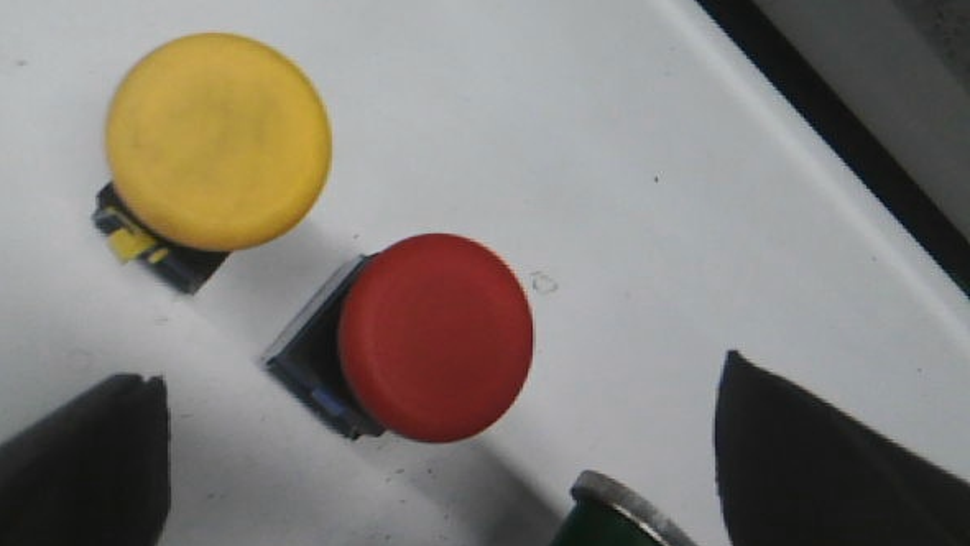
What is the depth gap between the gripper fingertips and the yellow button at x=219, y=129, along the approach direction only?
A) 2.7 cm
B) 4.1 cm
B
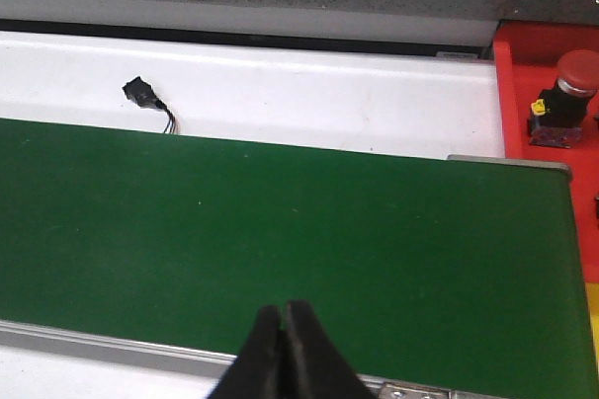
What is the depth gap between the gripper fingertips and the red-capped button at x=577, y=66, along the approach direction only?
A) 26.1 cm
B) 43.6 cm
A
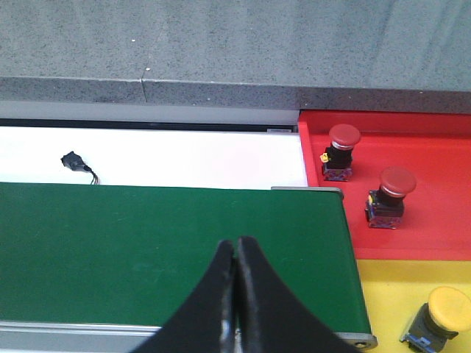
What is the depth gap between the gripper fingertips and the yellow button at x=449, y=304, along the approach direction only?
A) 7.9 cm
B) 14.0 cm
B
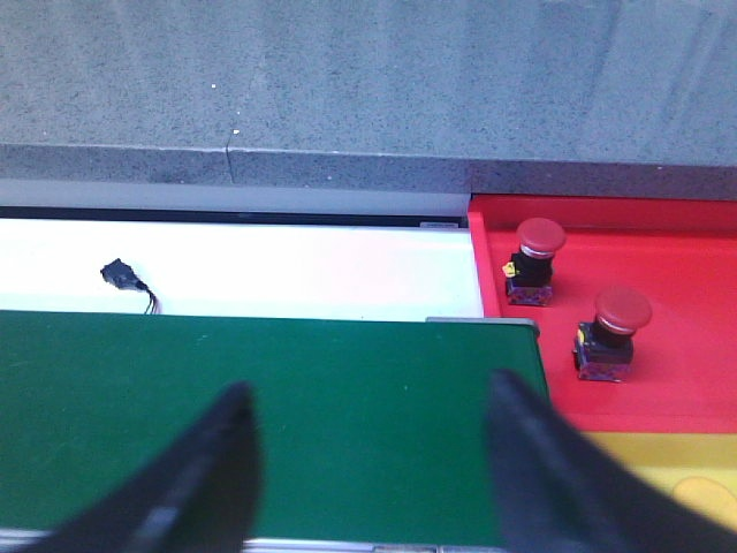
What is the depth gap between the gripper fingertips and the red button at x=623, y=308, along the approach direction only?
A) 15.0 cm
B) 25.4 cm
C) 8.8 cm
B
